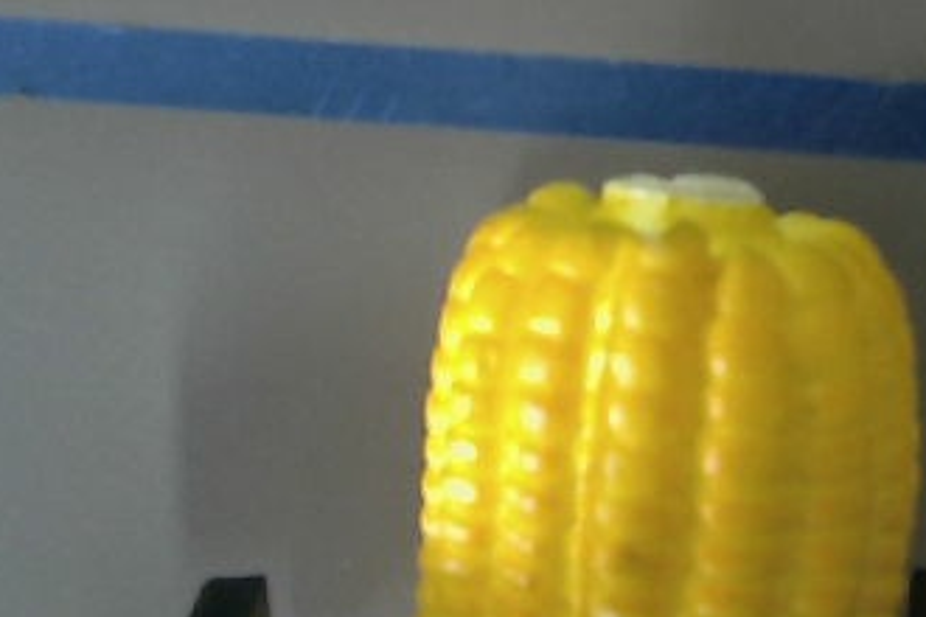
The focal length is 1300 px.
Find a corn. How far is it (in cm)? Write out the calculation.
Location: (672, 413)
Endpoints: (421, 493), (911, 522)
Span in the image = sqrt((911 - 421)^2 + (522 - 493)^2) = 491 px
Physical span: about 4.8 cm
Distance from the camera = focal length * physical span / span in the image = 1300 * 4.8 / 491 = 12.7 cm
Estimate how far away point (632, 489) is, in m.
0.117
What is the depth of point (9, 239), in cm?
16.5
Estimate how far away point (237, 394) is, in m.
0.166
